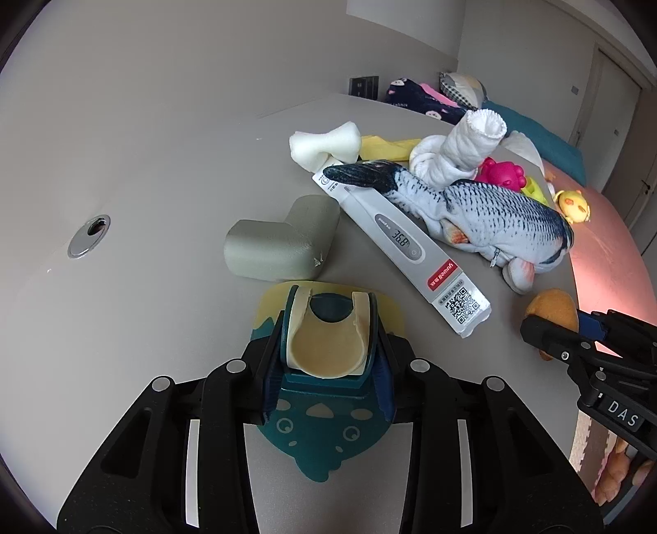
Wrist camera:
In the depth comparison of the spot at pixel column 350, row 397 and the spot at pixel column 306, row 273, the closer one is the spot at pixel column 350, row 397.
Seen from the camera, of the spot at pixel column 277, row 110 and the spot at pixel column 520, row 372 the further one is the spot at pixel column 277, row 110.
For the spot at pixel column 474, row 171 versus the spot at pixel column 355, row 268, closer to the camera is the spot at pixel column 355, row 268.
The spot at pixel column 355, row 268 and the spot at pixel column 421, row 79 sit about 52.3 inches from each other.
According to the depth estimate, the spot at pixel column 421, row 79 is 38.9 inches from the camera.
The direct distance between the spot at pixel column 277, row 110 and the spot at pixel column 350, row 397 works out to 17.9 inches.
